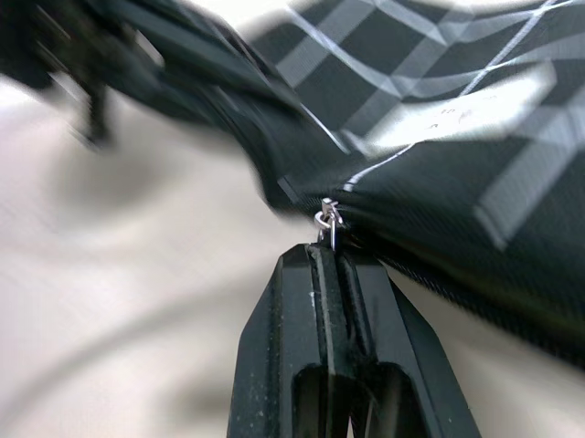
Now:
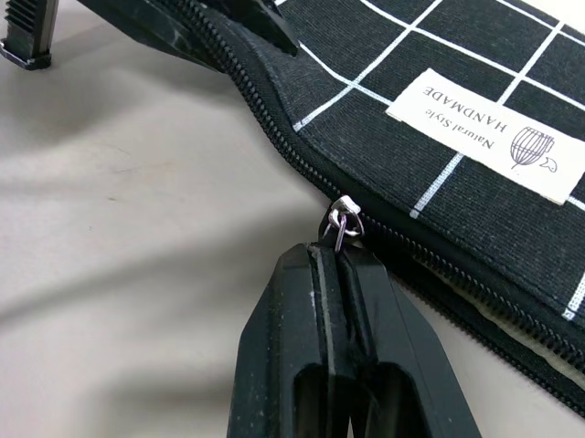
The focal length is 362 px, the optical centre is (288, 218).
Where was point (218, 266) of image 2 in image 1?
hidden
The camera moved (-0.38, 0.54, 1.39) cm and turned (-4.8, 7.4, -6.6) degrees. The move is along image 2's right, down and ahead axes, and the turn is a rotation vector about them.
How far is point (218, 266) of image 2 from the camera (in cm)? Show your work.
Same point in image 1: hidden, so can't triangulate
Depth: about 10.6 cm
